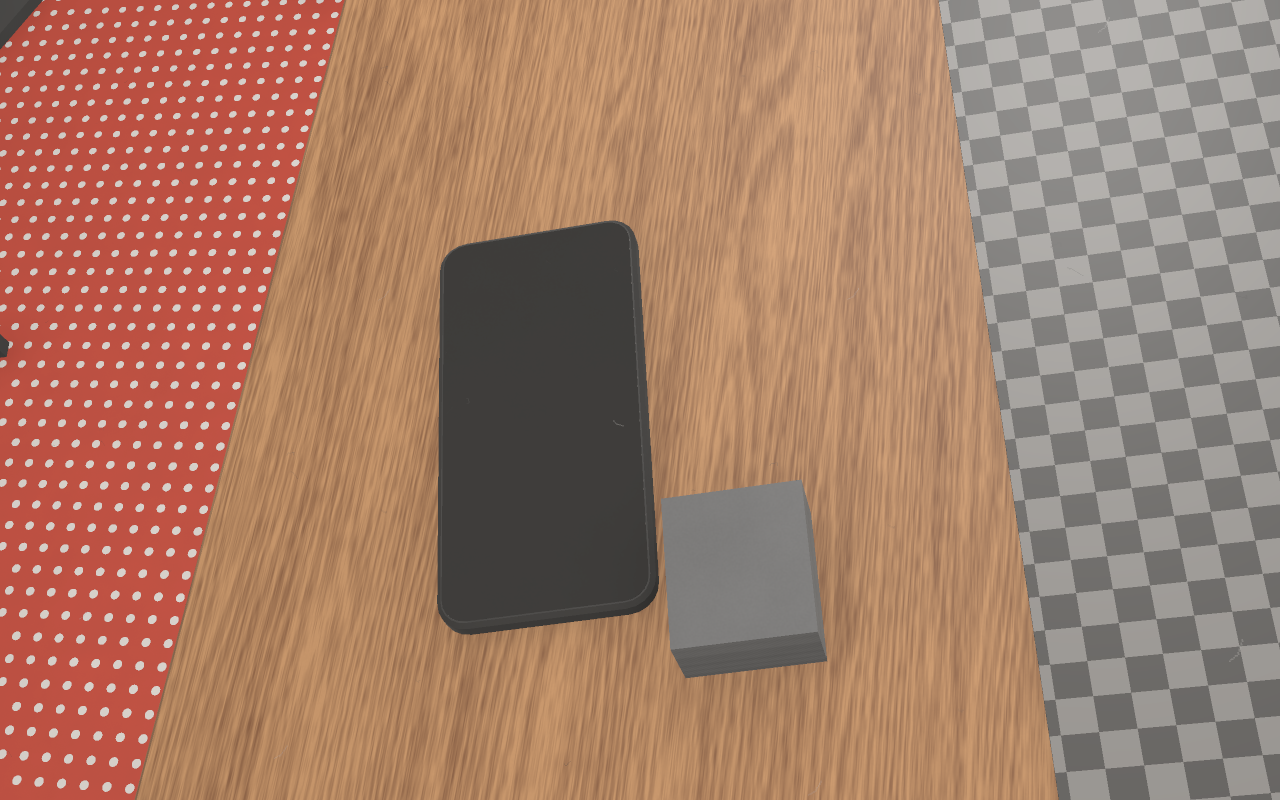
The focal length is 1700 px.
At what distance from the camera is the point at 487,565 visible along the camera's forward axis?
1.779 feet

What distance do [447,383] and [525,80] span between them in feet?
0.45

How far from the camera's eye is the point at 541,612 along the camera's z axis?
53.1cm

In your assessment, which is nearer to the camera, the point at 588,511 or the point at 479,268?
the point at 588,511

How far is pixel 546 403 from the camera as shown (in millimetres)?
567

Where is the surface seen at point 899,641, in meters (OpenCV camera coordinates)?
(0.078, 0.073, 0.511)

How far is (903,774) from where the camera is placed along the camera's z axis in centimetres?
49.1

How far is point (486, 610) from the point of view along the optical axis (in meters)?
0.54

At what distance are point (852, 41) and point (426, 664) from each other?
27.4 cm

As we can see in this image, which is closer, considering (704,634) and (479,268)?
(704,634)

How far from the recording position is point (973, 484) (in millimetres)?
530

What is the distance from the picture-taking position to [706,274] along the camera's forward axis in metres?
0.59

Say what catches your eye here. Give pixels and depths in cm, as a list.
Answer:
- block (742,580): 50.3 cm

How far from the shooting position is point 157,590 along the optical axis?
51.06 inches

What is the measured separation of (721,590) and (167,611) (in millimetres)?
877

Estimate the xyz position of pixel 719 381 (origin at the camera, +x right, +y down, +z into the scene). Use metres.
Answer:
(0.027, -0.006, 0.567)

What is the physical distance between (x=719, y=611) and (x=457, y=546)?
96 mm

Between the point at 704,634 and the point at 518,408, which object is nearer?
the point at 704,634
